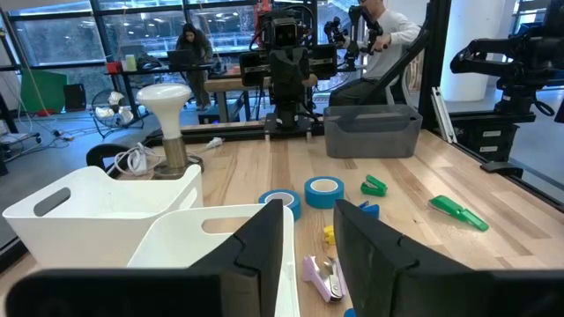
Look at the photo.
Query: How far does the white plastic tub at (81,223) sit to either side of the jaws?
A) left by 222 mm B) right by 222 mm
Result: A
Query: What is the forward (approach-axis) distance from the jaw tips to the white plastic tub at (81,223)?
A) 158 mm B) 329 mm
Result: A
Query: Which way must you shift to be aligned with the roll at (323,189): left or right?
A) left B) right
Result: B
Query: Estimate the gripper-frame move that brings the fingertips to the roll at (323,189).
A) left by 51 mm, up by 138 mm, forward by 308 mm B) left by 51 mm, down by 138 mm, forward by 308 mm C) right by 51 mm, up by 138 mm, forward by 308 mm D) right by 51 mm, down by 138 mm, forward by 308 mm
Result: D
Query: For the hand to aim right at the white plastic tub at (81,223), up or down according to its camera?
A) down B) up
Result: A
